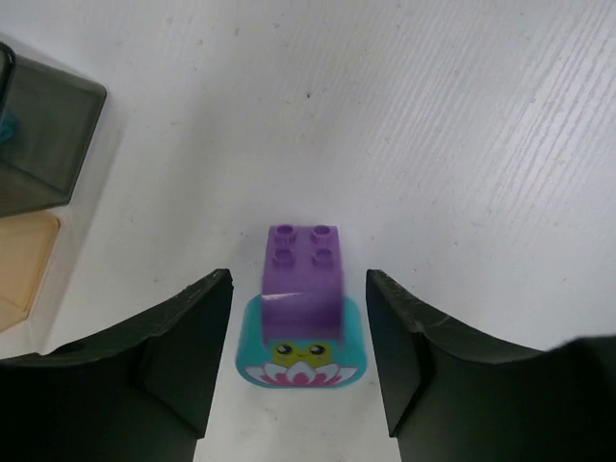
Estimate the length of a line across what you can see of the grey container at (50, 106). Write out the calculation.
Physical size ≈ 7.2 cm
Edges: (52, 67), (52, 206)
Apparent size = 206 - 67 = 139 px
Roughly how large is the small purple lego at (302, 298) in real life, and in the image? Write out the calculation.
Physical size ≈ 5.0 cm
Edges: (302, 226), (302, 338)
Apparent size = 338 - 226 = 112 px
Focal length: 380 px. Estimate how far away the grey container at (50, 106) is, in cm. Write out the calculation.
Distance from the camera = focal length * physical size / apparent size = 380 * 7.2 / 139 = 19.7 cm
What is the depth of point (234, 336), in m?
0.221
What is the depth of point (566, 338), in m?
0.202
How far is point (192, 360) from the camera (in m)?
0.104
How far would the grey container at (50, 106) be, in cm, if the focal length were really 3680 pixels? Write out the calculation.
Distance from the camera = focal length * physical size / apparent size = 3680 * 7.2 / 139 = 190.6 cm
